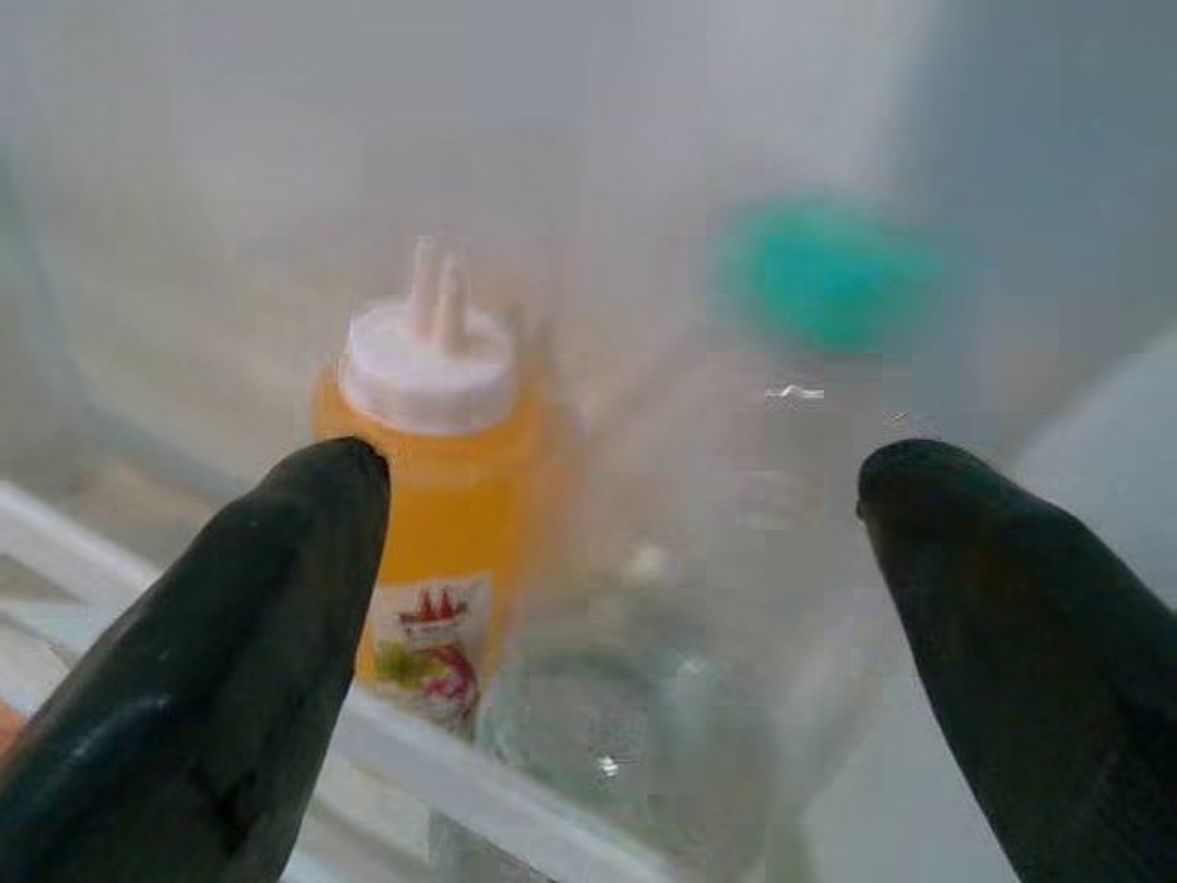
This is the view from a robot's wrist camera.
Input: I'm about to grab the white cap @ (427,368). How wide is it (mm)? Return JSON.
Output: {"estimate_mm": 38}
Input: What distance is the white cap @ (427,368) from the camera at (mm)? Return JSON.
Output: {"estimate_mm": 145}
